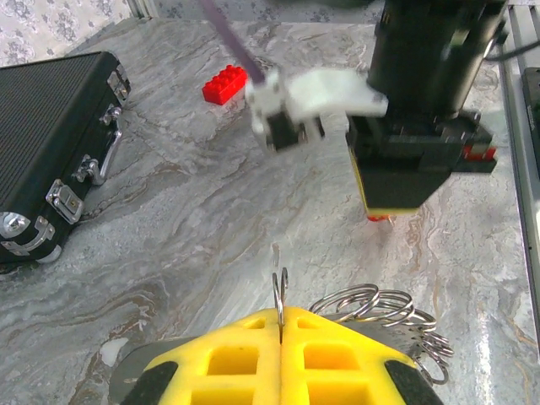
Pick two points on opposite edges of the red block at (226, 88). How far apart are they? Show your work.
Physical size: about 3.6 cm
Edge pixels: (216, 76), (233, 95)
Size in pixels = sqrt((233 - 216)^2 + (95 - 76)^2) = 25 px
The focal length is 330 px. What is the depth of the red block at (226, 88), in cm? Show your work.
Distance = focal length * physical size / size in pixels = 330 * 3.6 / 25 = 47.5 cm
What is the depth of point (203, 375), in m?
0.060
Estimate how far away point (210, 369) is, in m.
0.069
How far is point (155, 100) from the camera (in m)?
0.476
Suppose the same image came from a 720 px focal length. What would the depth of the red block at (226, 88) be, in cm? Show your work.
Distance = focal length * physical size / size in pixels = 720 * 3.6 / 25 = 103.7 cm
